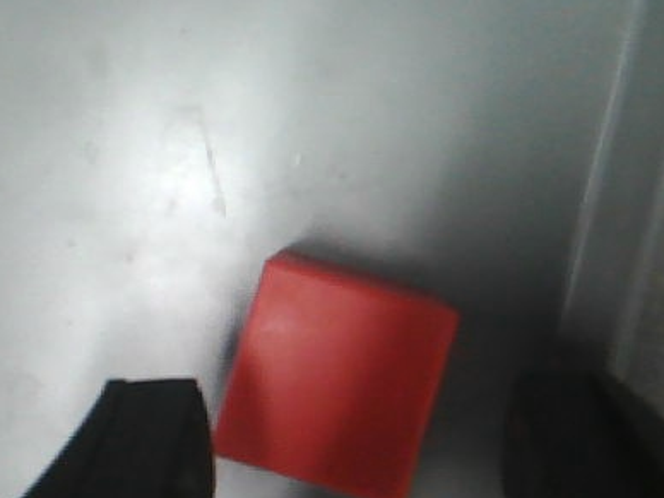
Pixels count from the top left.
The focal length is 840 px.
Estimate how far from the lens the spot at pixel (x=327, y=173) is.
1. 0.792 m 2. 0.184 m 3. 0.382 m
2. 0.184 m
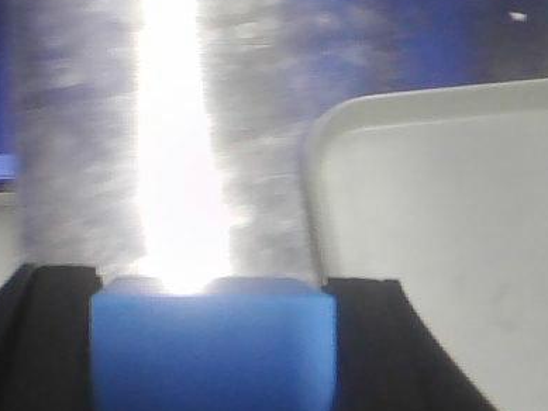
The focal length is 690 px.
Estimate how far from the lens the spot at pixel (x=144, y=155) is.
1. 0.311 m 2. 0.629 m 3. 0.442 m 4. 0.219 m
1. 0.311 m
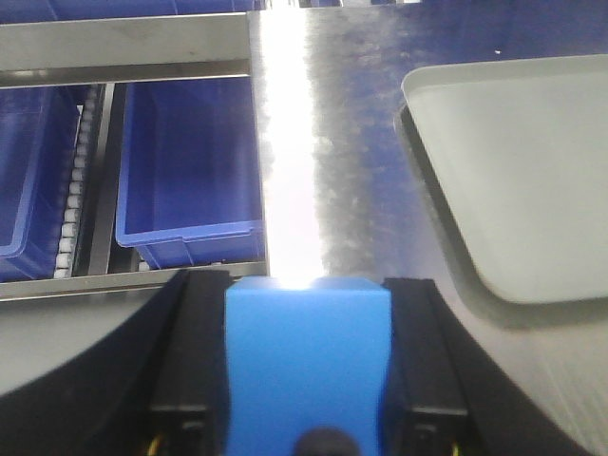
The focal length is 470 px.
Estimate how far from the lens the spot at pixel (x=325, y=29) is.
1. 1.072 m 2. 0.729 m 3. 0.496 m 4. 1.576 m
3. 0.496 m
